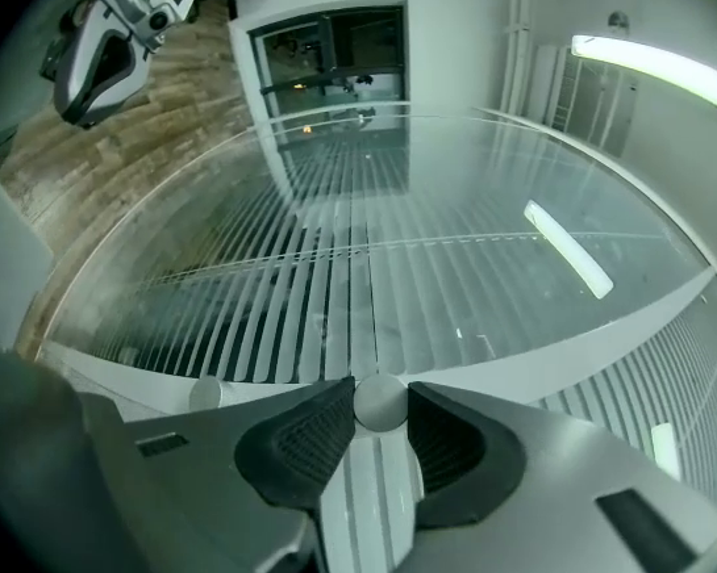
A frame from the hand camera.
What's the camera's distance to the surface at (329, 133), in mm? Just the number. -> 694
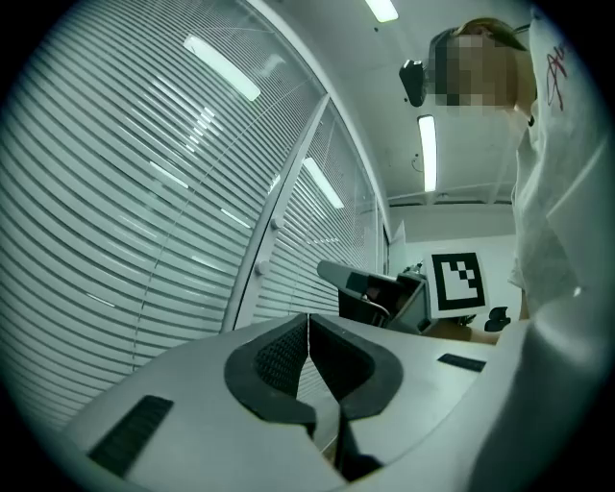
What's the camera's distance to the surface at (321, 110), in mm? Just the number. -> 608
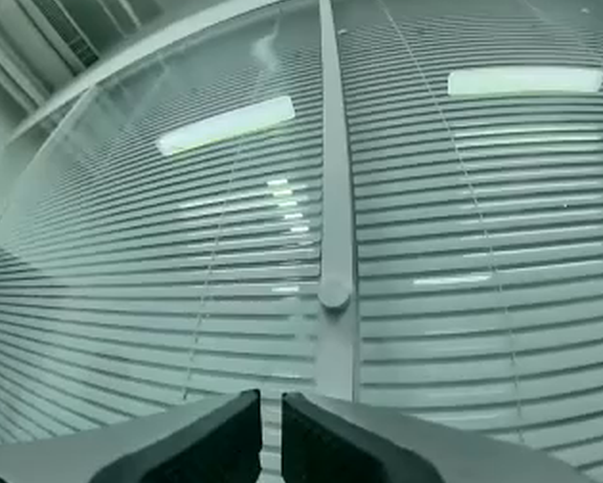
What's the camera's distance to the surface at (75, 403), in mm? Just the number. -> 313
